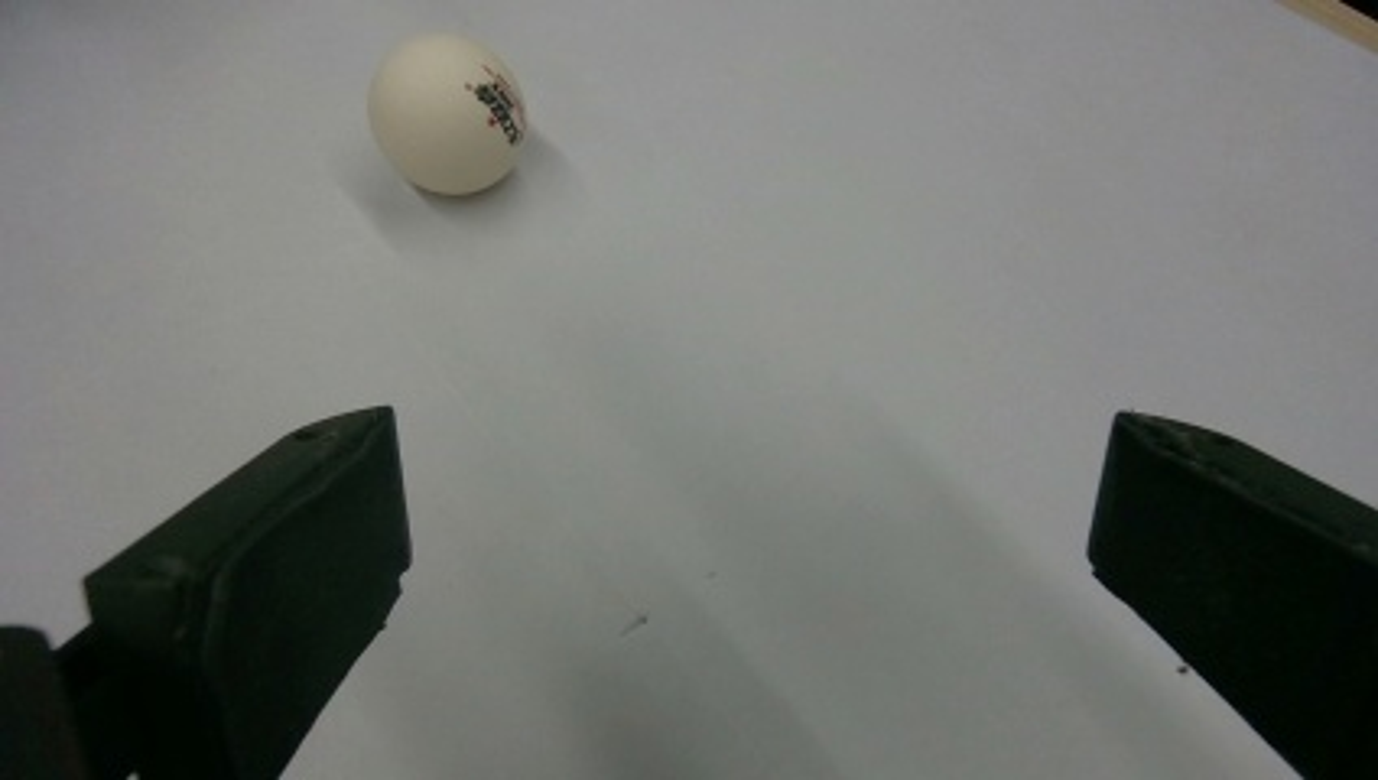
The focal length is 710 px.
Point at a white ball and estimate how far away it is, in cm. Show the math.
Location: (446, 108)
Endpoints: (372, 115), (524, 115)
Size in pixels = 524 - 372 = 152 px
Actual size ≈ 3.7 cm
Distance = focal length * actual size / size in pixels = 710 * 3.7 / 152 = 17.3 cm
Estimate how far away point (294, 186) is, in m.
0.191
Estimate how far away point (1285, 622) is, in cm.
6.6
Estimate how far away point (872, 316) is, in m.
0.194
